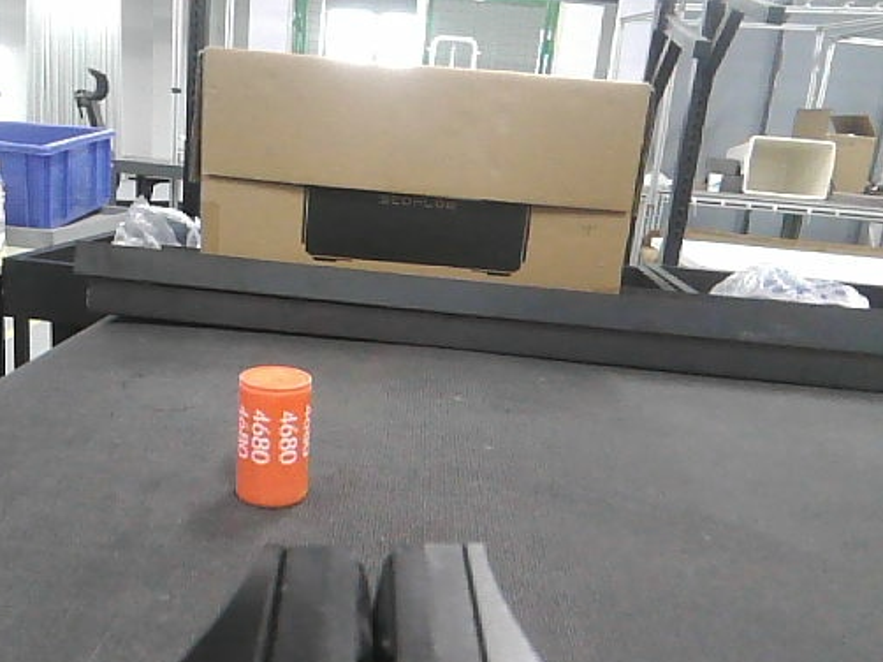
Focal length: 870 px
Judging from the image, the orange cylinder is about 8.8 centimeters long.
A gripper closing on the orange cylinder needs an opening of about 4.3 centimeters.
The z-distance from the camera to the orange cylinder is 51.3 centimeters.
